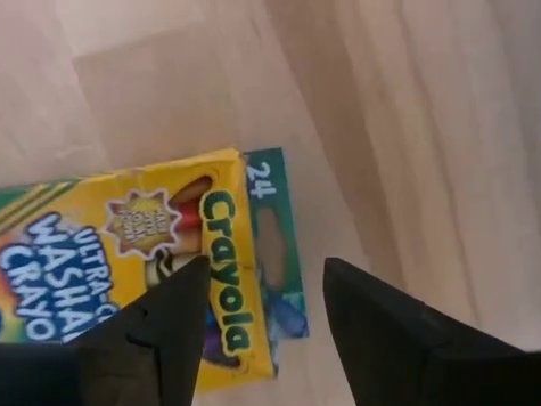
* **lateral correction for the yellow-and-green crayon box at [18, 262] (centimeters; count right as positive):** -7.5
